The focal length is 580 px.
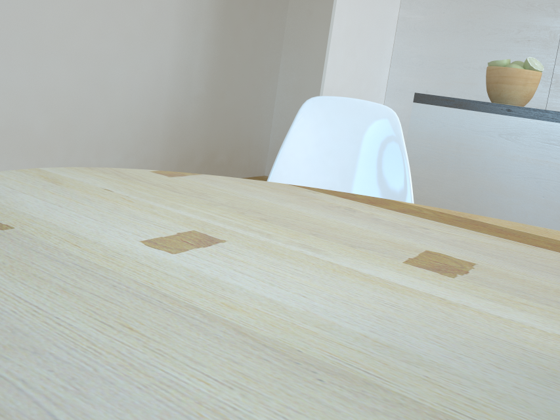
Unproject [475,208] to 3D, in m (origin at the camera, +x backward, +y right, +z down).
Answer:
(-2.26, 0.75, -0.01)

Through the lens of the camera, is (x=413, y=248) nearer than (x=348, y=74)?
Yes

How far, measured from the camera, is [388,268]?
0.66 m

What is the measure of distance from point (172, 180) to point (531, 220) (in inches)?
63.4

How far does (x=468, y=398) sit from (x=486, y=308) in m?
0.20

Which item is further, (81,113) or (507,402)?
(81,113)

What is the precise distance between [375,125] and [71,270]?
1156mm

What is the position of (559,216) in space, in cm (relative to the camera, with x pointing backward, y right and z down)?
(-210, 100, 2)

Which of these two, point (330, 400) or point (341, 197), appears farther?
point (341, 197)

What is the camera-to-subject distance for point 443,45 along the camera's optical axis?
13.2 ft

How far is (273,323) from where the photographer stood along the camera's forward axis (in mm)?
471

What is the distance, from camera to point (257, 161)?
5.50 m

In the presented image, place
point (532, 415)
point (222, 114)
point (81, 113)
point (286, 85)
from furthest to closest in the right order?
point (286, 85) → point (222, 114) → point (81, 113) → point (532, 415)

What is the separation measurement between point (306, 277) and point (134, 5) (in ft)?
12.1

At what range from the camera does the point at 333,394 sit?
38 centimetres

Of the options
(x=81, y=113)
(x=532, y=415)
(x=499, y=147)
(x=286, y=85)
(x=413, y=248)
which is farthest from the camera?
(x=286, y=85)

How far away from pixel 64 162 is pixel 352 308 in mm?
3481

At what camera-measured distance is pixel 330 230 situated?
2.63 ft

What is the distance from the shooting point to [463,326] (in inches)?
20.6

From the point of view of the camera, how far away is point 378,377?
41cm

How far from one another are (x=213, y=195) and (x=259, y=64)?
445 centimetres

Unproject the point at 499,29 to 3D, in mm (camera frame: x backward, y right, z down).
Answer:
(-3801, 1463, -1201)

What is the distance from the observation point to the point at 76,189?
815mm
